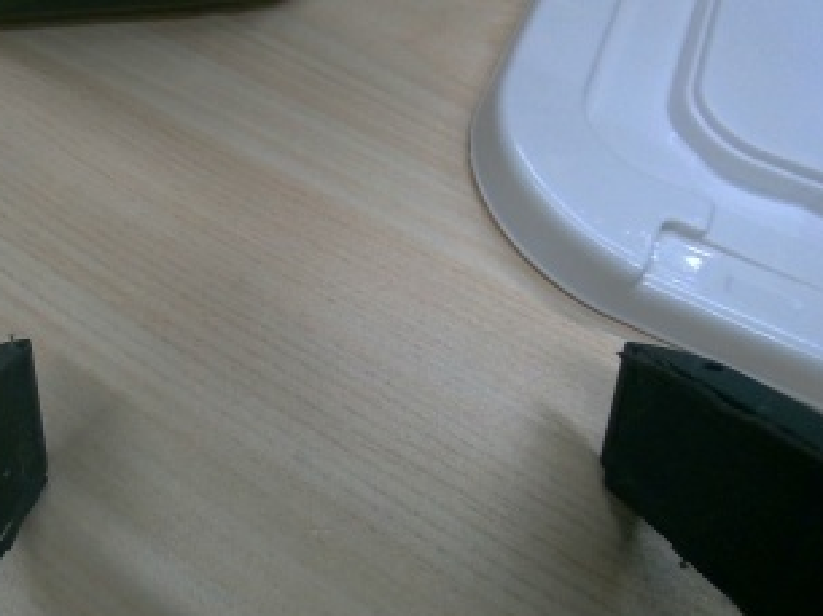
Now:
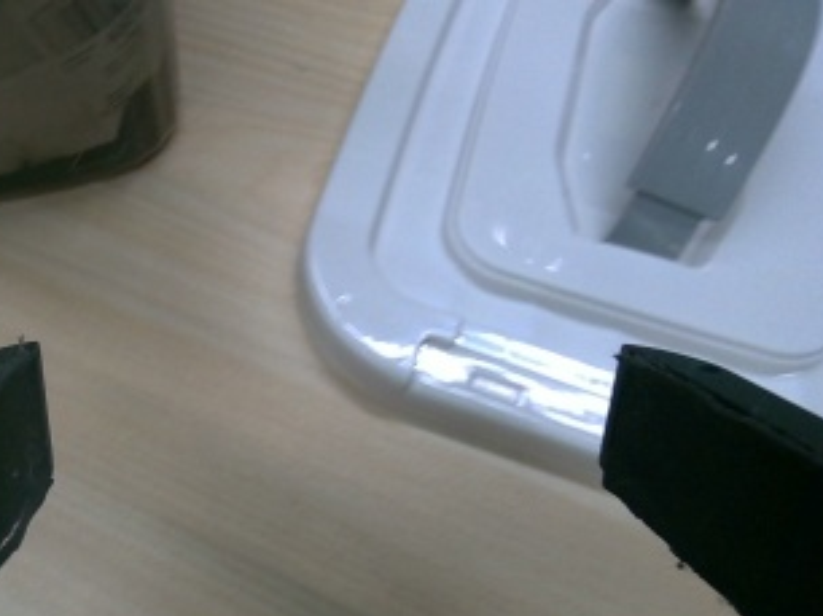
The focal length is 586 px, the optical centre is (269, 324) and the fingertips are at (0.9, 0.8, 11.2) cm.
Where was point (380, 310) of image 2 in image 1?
[604, 183]
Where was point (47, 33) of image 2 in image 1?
out of view
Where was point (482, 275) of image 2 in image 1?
[734, 158]
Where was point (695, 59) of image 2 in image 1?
out of view
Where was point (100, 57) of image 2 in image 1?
out of view
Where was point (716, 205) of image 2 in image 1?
out of view
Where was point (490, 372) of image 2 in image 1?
[752, 276]
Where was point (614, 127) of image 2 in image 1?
out of view
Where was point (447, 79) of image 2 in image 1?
out of view
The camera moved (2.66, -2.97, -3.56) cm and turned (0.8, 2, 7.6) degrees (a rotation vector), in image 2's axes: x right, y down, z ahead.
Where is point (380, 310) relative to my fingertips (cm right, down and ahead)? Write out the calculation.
Match in image 1: (604, 183)
Lens distortion: small
With the camera's turn undone = (604, 183) rotated by (-0.8, -2, -7.6) degrees = (556, 153)
Shift in x = 556 − 380 = 176 px
Pixels from centre = 556 − 269 = 287 px
Depth = (focal length × move right − pixels from centre × move ahead) ÷ shift = (586 × 2.66 − 287 × (-3.56)) ÷ 176 = (1558.76 − (-1021.72)) ÷ 176 = 2580.48 ÷ 176 = 14.7 cm
Right of the camera = (x − centre x) × depth ÷ focal length = (380 − 269) × 14.7 ÷ 586 = 2.8 cm
Down from the camera = (y − centre y) × depth ÷ focal length = (310 − 324) × 14.7 ÷ 586 = -0.4 cm
Offset = (right, down, depth) − fingertips = (2.8, -0.4, 14.7) − (0.9, 0.8, 11.2) = (1.9, -1.2, 3.5) cm
Would closing now pinch that exact spot? no
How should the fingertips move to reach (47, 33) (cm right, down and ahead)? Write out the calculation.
Match in image 1: out of view, so can't triangulate
Estimated depth ≈ 13.4 cm
Right of the camera = (x − centre x) × depth ÷ focal length = (47 − 269) × 13.4 ÷ 586 = -5.1 cm
Down from the camera = (y − centre y) × depth ÷ focal length = (33 − 324) × 13.4 ÷ 586 = -6.7 cm
Offset = (right, down, depth) − fingertips = (-5.1, -6.7, 13.4) − (0.9, 0.8, 11.2) = (-6.0, -7.5, 2.2) cm
Would closing now pinch that exact spot? no
